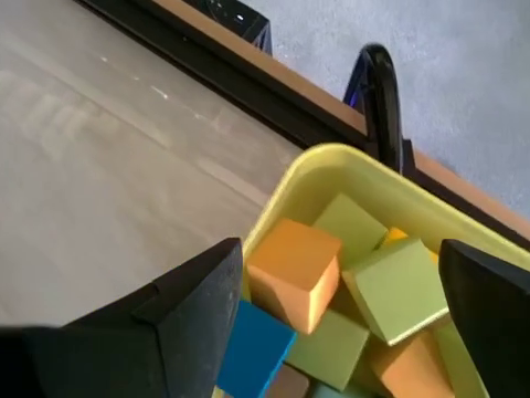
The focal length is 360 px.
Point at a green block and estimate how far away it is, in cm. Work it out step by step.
Pixel: (391, 281)
Endpoints: (377, 251), (420, 327)
Span in pixels = sqrt((420 - 377)**2 + (327 - 251)**2) = 87 px
Physical span ~ 3.1 cm
Distance = focal length * physical span / span in pixels = 360 * 3.1 / 87 = 12.8 cm
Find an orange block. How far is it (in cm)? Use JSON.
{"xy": [294, 263], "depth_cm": 13.8}
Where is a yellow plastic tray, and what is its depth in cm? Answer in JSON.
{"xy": [332, 170], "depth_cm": 15.3}
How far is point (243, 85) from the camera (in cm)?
20.2
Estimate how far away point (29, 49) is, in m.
0.210
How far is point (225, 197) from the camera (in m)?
0.200
